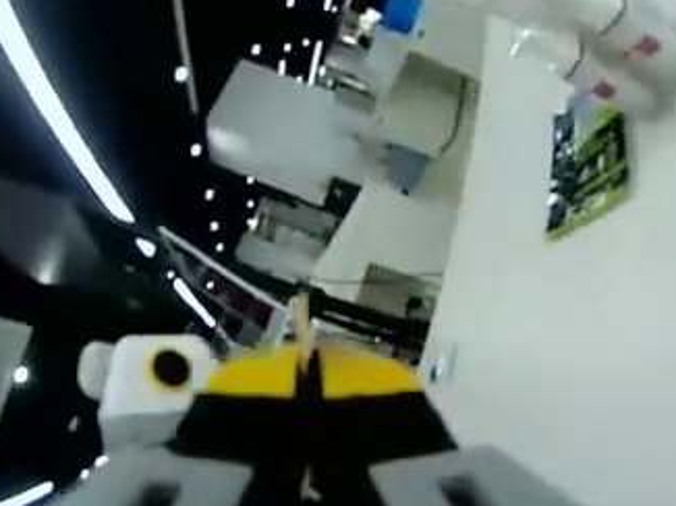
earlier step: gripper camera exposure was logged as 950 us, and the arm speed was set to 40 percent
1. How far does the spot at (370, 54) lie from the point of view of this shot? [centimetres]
322.1 cm
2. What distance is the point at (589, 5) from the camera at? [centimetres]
18.7 cm
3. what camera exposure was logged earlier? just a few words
950 us
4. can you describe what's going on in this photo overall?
it's a blurry, tilted view from a gripper camera, with yellow and black fingers at the bottom. a pale surface fills the right side, with a green and black packet and some whitish items with red marks on it. the background has a dark ceiling with bright lights and some pale boxy furniture or equipment.
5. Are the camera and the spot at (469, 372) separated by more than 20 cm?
Yes
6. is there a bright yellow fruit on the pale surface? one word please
no
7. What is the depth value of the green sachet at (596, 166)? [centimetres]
30.3 cm
